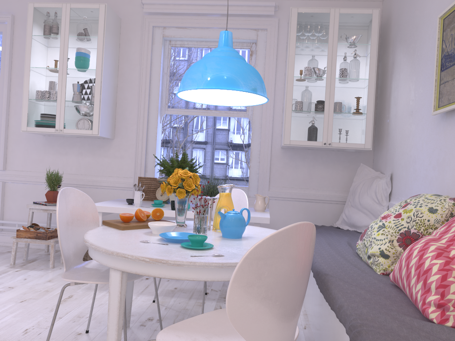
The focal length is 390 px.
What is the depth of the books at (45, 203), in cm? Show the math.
Endpoints: (32, 202), (56, 204)
Physical size ≈ 23.1 cm
Size in pixels = √((56 − 32)² + (204 − 202)²) = 24 px
Distance = focal length × physical size / size in pixels = 390 × 23.1 / 24 = 375.4 cm
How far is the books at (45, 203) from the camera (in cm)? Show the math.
Endpoints: (32, 202), (56, 204)
Physical size ≈ 23.4 cm
Size in pixels = √((56 − 32)² + (204 − 202)²) = 24 px
Distance = focal length × physical size / size in pixels = 390 × 23.4 / 24 = 380.2 cm
